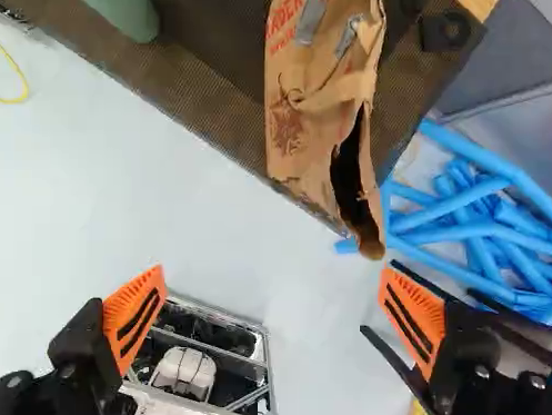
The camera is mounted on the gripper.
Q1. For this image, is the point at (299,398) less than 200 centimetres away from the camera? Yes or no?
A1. Yes.

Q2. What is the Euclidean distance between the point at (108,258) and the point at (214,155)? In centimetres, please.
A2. 65.3 centimetres.

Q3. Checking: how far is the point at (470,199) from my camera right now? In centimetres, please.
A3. 106.6 centimetres.

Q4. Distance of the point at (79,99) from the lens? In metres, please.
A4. 1.070 metres.

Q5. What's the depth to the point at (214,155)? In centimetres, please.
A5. 113.7 centimetres.

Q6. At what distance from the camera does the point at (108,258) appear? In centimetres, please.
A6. 114.1 centimetres.

